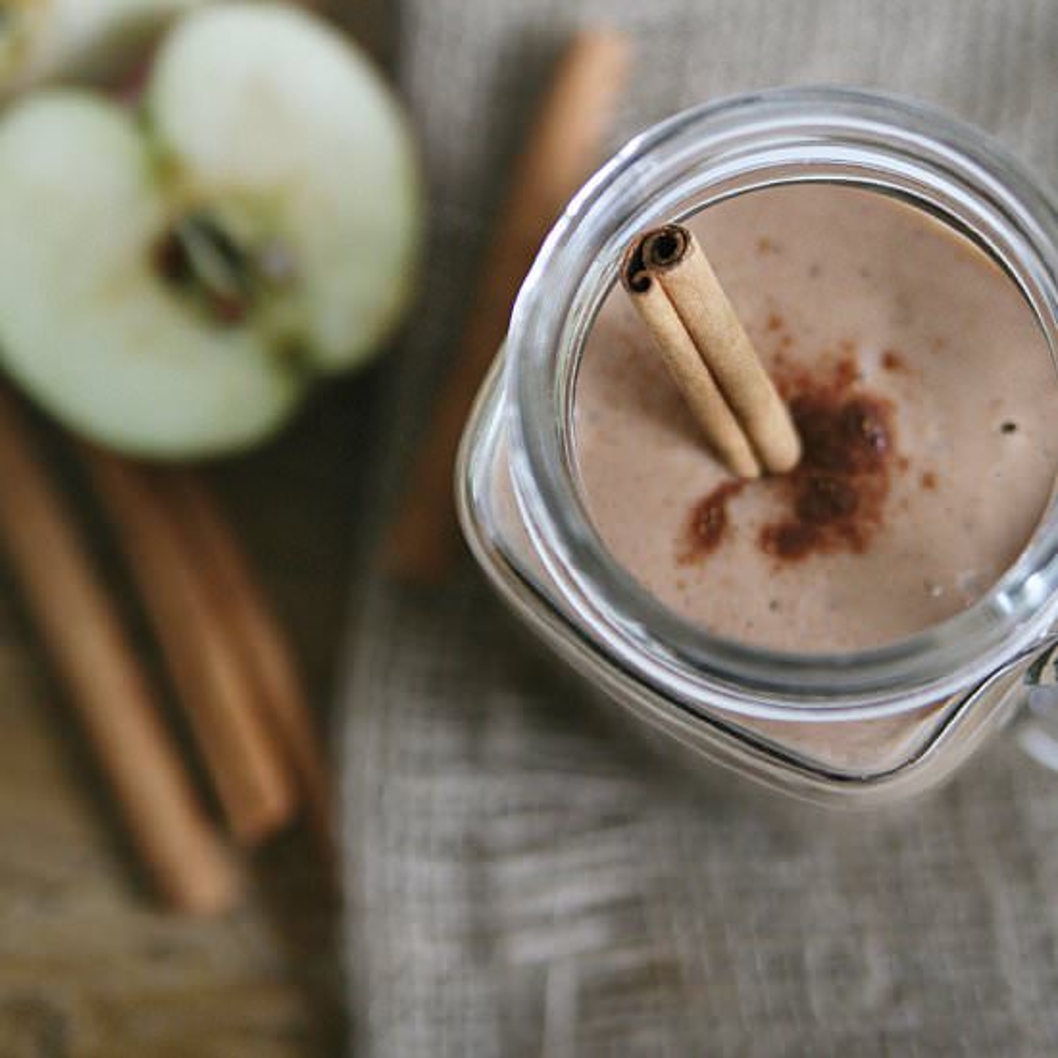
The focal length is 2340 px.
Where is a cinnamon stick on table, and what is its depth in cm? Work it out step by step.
Position in the image: (503, 277)
Edges: (399, 574), (603, 31)
Span in pixels = sqrt((603 - 399)**2 + (574 - 31)**2) = 580 px
Real span ~ 9.3 cm
Distance = focal length * real span / span in pixels = 2340 * 9.3 / 580 = 37.5 cm
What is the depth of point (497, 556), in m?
0.30
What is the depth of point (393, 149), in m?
0.38
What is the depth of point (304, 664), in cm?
41.2
